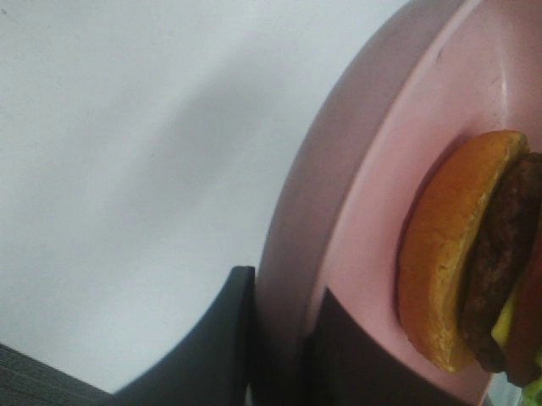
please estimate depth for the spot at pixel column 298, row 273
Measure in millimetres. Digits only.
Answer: 82
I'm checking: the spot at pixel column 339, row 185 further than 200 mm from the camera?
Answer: No.
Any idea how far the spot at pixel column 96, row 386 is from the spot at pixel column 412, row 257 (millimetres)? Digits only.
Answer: 261
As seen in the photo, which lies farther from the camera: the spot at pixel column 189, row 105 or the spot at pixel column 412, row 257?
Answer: spot at pixel column 189, row 105
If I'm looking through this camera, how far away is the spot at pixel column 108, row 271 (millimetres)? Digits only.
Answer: 297
